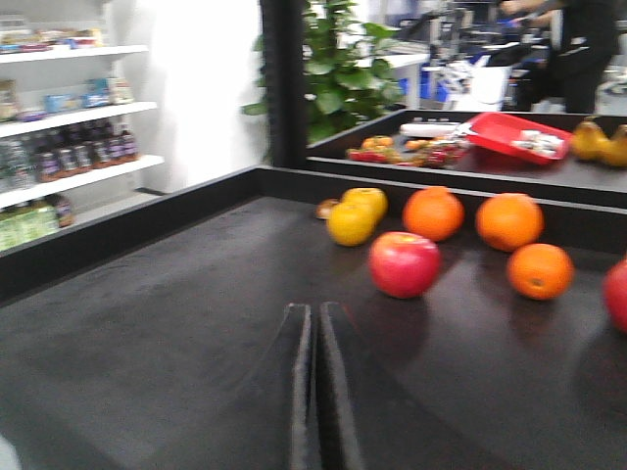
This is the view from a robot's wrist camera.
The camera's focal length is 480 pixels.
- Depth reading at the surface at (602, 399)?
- Roughly 47.7 cm from the viewpoint.
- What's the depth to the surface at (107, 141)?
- Looks like 255.2 cm.
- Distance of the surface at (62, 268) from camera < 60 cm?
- No
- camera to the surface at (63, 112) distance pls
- It's roughly 251.1 cm from the lens.
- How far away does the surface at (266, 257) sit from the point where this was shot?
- Roughly 83.2 cm from the viewpoint.
